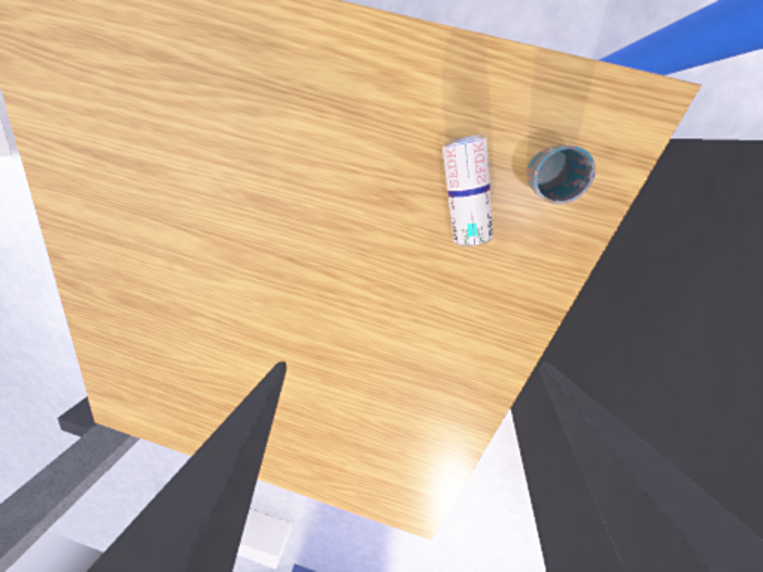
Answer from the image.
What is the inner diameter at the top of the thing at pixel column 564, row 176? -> 2.2 inches.
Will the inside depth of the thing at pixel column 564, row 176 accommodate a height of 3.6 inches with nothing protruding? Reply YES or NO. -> NO.
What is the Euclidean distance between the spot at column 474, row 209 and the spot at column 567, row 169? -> 5.0 inches.
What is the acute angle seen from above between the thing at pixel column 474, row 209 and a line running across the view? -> 78 degrees.
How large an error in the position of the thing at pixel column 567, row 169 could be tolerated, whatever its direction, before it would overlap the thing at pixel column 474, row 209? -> 1.7 inches.
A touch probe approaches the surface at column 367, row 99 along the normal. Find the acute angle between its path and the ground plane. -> 90 degrees.
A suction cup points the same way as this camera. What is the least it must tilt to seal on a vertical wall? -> 62 degrees.
